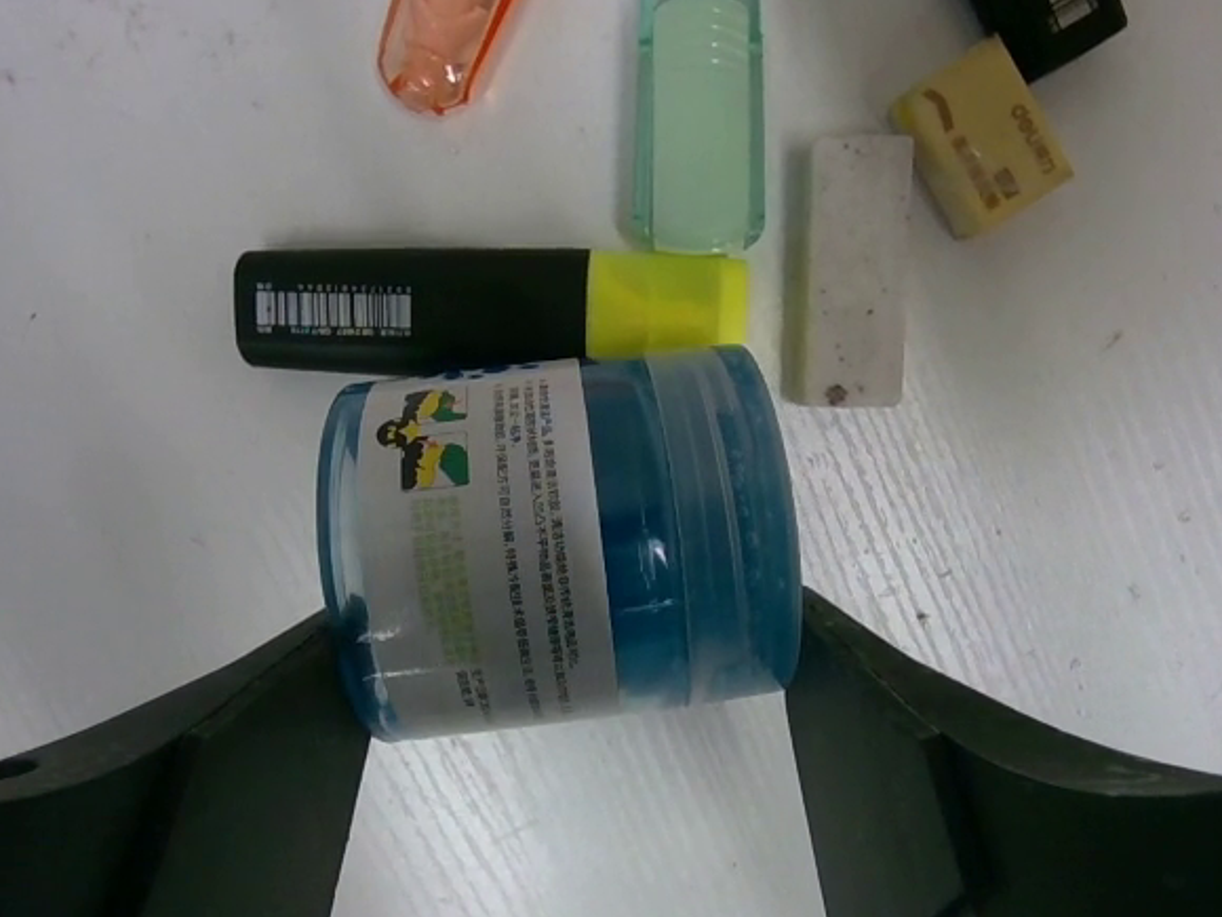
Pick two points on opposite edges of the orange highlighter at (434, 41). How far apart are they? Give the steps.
True size ~ 2.1 cm
Opposite edges: (384, 27), (485, 56)
Apparent size = sqrt((485 - 384)**2 + (56 - 27)**2) = 105 px
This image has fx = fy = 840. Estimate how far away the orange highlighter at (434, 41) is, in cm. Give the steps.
Depth = focal length * true size / apparent size = 840 * 2.1 / 105 = 16.8 cm
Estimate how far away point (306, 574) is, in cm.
18.8
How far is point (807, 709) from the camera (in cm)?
12.8
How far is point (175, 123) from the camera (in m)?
0.174
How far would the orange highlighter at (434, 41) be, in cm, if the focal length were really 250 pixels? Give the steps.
Depth = focal length * true size / apparent size = 250 * 2.1 / 105 = 5.0 cm
